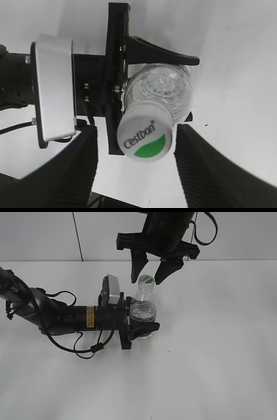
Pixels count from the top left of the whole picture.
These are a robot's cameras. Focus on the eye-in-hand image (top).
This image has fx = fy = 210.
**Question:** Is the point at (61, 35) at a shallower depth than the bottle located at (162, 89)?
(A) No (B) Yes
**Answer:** (A)

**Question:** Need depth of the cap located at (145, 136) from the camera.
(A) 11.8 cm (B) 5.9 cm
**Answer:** (A)

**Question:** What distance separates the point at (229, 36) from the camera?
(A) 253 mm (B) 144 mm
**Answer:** (A)

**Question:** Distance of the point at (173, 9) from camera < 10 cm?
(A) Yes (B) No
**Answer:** (B)

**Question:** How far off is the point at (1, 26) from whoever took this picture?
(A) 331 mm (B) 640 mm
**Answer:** (A)

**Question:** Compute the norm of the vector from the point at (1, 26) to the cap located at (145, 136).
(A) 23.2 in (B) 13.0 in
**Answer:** (B)

